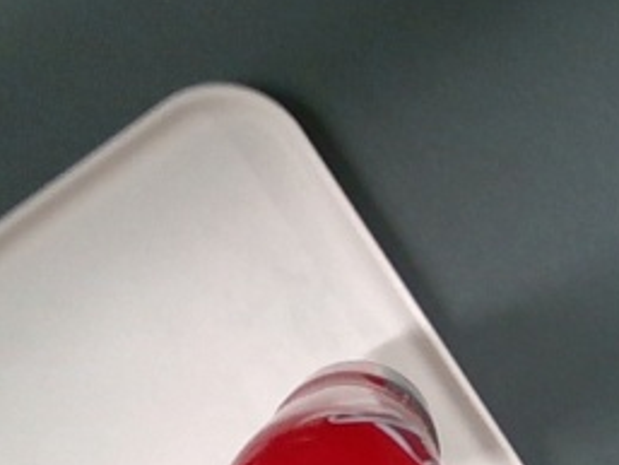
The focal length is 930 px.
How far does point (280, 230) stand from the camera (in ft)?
1.05

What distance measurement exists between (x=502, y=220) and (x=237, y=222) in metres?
0.09

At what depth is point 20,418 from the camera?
32.7cm

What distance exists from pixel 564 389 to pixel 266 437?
161 mm

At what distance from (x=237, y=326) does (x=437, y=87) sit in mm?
105

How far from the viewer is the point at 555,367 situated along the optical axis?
312mm

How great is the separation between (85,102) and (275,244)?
0.08 meters

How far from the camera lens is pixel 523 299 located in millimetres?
314

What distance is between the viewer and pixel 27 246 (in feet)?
1.08

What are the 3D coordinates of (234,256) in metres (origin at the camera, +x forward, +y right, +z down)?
(0.321, -0.025, 0.009)

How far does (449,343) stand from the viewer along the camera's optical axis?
1.036ft

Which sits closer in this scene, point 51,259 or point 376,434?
point 376,434

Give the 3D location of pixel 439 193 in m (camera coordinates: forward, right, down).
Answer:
(0.318, 0.044, -0.013)

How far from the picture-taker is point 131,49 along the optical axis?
33.0 centimetres

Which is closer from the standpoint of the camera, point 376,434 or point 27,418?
point 376,434

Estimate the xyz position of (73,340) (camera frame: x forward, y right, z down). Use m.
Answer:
(0.326, -0.082, 0.038)

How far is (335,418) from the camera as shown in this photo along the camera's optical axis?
0.18m

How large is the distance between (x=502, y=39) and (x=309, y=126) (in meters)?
0.07

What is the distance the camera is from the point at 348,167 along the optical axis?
321 millimetres

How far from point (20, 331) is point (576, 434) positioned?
0.646 feet
